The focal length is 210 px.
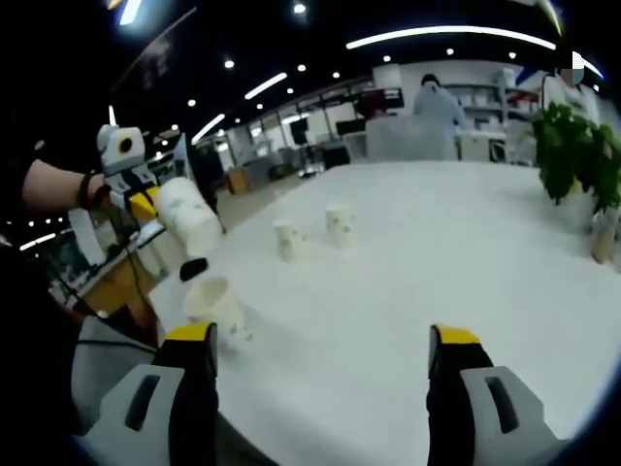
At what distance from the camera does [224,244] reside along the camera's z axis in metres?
0.615

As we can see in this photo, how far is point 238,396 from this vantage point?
0.182 metres

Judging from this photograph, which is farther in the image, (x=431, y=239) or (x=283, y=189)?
(x=283, y=189)

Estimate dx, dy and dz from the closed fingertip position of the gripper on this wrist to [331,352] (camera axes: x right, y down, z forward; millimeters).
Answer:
(2, 87, 96)

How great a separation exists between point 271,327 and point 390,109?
3145 millimetres

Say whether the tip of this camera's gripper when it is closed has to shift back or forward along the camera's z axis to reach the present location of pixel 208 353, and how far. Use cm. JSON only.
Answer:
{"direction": "back", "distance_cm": 5.1}

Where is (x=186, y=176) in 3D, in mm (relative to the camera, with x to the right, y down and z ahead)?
(-431, -194, 544)

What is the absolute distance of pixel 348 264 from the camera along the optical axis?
0.372 metres

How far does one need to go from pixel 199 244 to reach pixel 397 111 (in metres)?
3.319

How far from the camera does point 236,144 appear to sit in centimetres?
514.8

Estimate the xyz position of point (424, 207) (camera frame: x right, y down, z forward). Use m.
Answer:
(0.274, -0.077, 0.493)

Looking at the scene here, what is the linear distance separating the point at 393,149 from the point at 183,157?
40.75 inches

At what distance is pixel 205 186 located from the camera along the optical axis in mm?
724

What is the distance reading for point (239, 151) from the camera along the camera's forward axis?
5.268m

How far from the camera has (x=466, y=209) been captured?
0.427 meters

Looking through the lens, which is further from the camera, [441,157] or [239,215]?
[239,215]

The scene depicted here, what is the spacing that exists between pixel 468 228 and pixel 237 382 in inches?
19.50

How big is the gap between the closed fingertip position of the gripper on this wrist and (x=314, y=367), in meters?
0.130

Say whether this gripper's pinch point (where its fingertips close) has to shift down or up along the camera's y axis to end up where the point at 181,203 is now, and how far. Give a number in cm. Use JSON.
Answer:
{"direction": "up", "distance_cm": 9.1}

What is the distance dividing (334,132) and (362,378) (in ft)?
18.256

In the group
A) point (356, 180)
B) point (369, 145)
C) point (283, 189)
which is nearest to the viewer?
point (356, 180)

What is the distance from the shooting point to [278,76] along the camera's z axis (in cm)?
334.2

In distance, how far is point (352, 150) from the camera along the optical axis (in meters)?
2.119

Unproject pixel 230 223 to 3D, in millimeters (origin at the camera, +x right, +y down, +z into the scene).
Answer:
(-1627, -227, 3474)

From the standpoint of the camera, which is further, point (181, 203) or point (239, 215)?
point (239, 215)

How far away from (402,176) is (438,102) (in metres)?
1.704

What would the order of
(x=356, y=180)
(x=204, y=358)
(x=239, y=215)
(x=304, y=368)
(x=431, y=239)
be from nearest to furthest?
(x=204, y=358), (x=304, y=368), (x=431, y=239), (x=356, y=180), (x=239, y=215)
